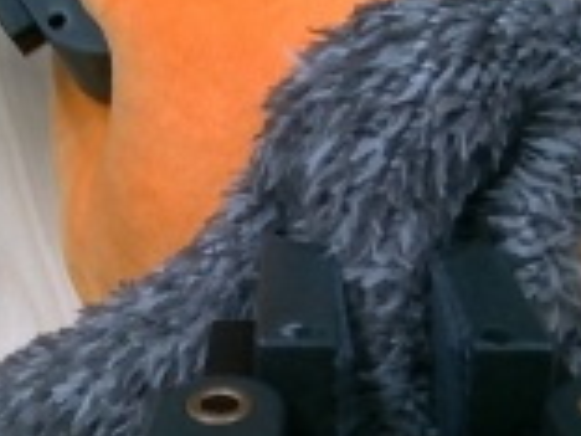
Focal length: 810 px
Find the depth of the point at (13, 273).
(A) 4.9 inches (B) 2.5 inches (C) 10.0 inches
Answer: C
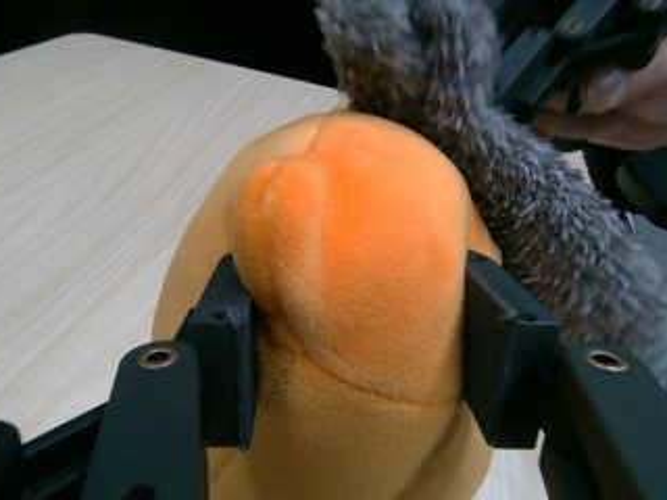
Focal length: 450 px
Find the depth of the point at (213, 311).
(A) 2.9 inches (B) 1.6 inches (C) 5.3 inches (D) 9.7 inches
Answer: A
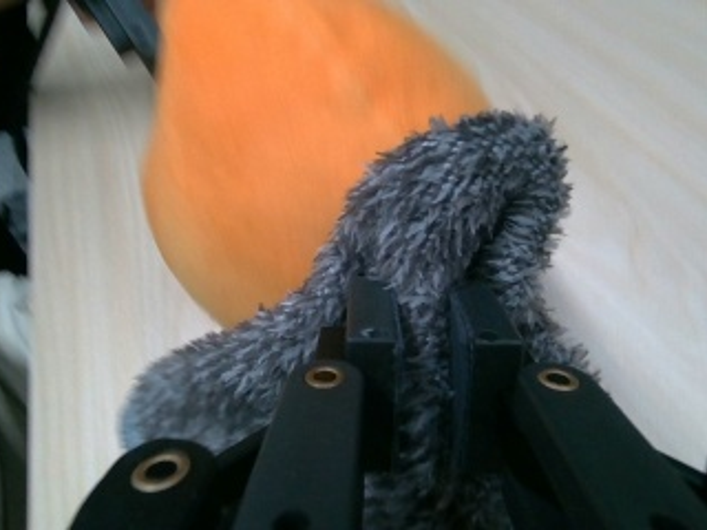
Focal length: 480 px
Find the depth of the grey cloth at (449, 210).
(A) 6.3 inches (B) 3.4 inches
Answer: B
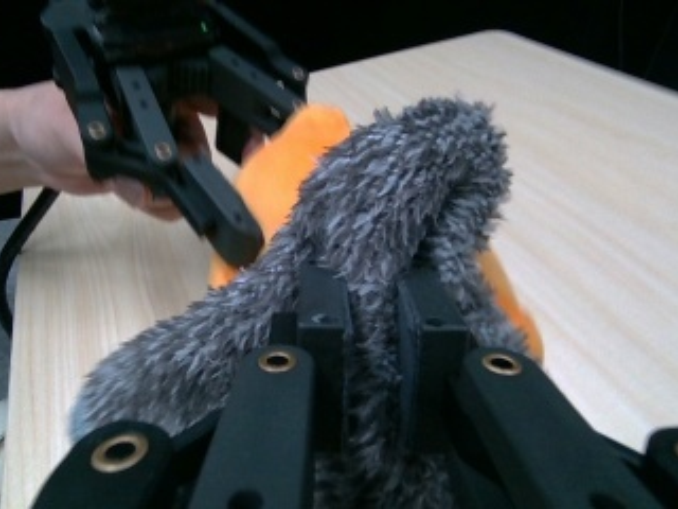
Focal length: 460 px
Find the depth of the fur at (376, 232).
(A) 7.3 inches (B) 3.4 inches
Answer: B
